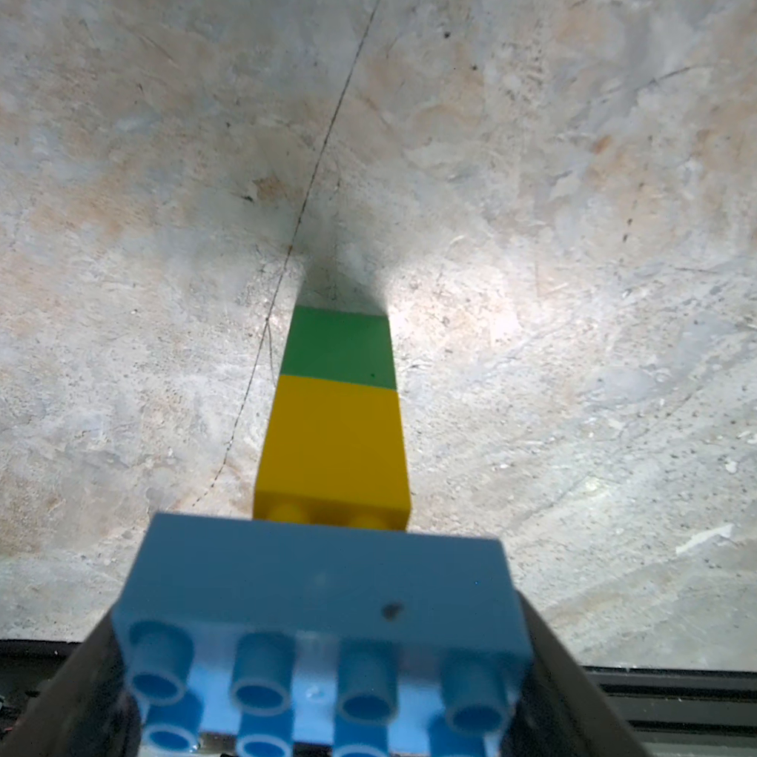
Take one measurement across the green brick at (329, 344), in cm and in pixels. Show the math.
Physical size ≈ 3.0 cm
Edges: (288, 339), (393, 353)
Apparent size = √((393 − 288)² + (353 − 339)²) = 106 px
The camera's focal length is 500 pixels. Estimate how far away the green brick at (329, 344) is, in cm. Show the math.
Distance = focal length × physical size / apparent size = 500 × 3.0 / 106 = 14.2 cm
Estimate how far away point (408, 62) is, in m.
0.130
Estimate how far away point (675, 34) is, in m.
0.124
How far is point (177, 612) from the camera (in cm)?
7.5
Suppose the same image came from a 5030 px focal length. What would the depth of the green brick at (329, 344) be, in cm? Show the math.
Distance = focal length × physical size / apparent size = 5030 × 3.0 / 106 = 142.4 cm
